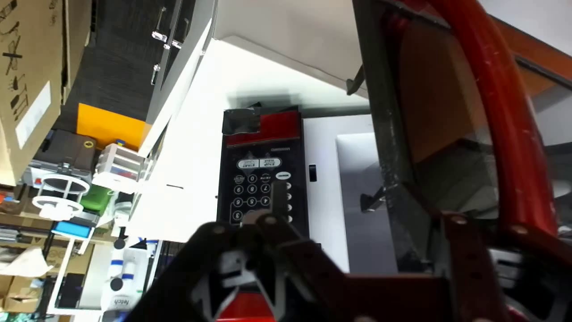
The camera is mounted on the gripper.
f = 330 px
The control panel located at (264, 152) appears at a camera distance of 0.382m.
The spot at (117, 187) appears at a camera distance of 3.315m.
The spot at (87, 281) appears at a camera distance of 4.647m.
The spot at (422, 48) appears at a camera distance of 0.189m.
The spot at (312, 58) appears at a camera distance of 0.417m.
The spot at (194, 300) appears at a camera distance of 0.085m.
